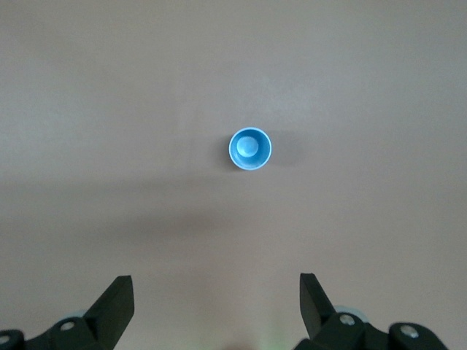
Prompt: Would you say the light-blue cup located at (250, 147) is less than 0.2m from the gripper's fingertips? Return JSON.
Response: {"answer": false}

